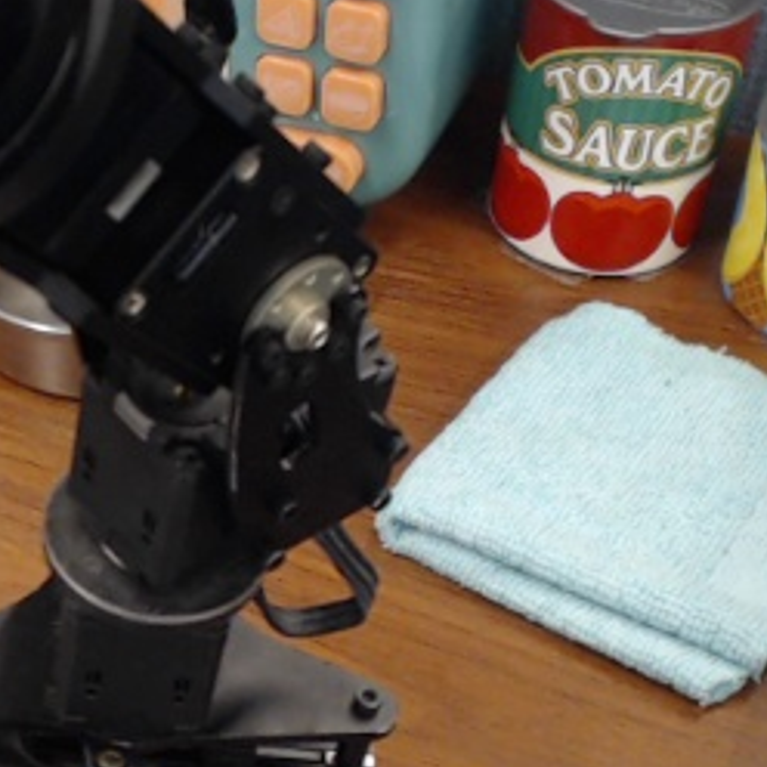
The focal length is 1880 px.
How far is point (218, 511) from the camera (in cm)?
30.2
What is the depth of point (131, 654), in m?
0.333
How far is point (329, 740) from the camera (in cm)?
37.8
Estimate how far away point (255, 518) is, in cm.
29.4
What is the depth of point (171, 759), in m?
0.370
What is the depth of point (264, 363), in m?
0.263
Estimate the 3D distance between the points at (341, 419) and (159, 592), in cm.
4.5
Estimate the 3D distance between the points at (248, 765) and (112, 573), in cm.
6.8
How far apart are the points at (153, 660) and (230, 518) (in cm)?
3.9
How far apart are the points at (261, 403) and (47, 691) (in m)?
0.102
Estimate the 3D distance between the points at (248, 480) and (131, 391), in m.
0.026
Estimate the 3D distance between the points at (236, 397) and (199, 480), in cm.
2.6
